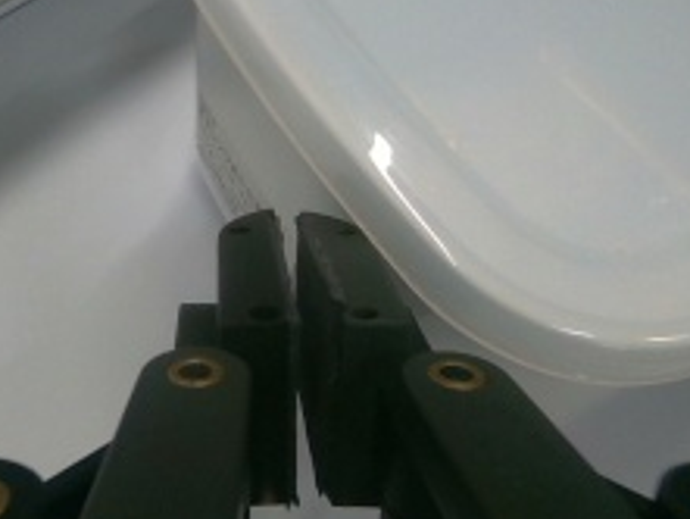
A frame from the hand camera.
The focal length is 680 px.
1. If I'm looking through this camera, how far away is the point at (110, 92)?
175 millimeters, roughly.
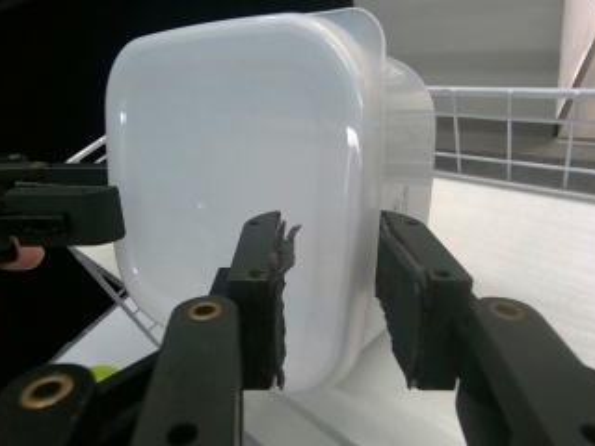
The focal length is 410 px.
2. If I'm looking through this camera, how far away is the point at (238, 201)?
162 millimeters, roughly.
